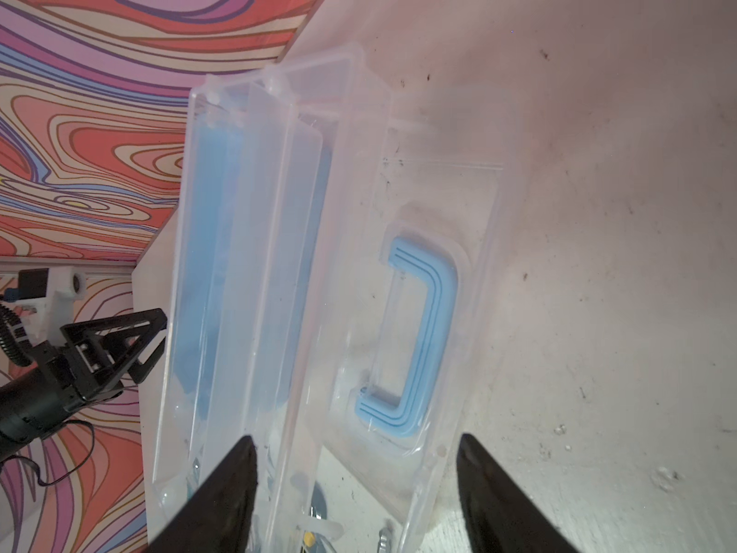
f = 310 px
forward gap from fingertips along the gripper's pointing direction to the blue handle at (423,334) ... 11.0 centimeters
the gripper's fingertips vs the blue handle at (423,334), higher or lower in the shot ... Lower
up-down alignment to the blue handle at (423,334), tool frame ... Down 4.1 centimeters
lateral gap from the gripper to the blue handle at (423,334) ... Right 5.2 centimeters
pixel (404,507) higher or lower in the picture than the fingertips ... Lower
